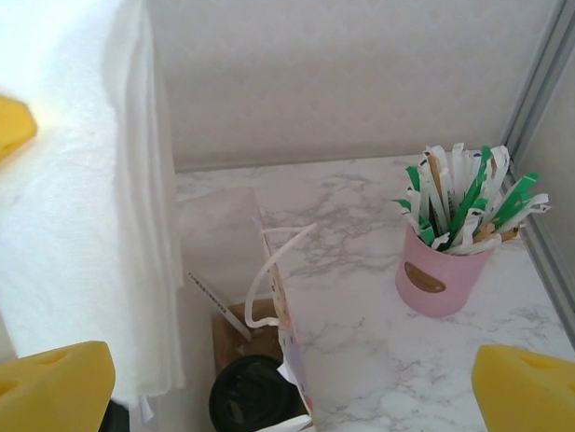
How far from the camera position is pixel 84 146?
13.7 centimetres

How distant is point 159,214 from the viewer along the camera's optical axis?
143mm

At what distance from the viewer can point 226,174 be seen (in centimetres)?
76.9

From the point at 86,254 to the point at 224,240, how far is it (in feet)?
0.86

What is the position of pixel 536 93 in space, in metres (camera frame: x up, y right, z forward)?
(0.209, 0.427, 0.622)

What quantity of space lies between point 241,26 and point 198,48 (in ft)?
0.27

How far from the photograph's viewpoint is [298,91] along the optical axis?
0.66m

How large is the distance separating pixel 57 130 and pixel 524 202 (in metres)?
0.41

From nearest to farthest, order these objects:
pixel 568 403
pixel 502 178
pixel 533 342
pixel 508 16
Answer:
pixel 568 403 → pixel 502 178 → pixel 533 342 → pixel 508 16

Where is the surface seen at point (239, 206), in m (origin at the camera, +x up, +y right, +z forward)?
(0.009, -0.047, 0.366)

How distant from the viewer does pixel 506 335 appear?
1.614 ft

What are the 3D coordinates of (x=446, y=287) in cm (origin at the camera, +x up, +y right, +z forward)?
(-9.0, 20.0, 45.5)

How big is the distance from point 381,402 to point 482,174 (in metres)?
0.30

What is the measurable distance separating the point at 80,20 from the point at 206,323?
1.326 ft

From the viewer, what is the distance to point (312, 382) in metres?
0.49

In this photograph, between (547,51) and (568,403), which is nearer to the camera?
(568,403)

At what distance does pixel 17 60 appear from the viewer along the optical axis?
0.513 ft

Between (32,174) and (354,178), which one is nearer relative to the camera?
(32,174)

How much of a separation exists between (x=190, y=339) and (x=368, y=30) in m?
0.51

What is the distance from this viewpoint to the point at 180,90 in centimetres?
66.3

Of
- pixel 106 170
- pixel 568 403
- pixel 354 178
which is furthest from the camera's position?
pixel 354 178

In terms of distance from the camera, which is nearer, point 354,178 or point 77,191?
point 77,191

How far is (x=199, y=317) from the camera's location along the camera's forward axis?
46.1 cm
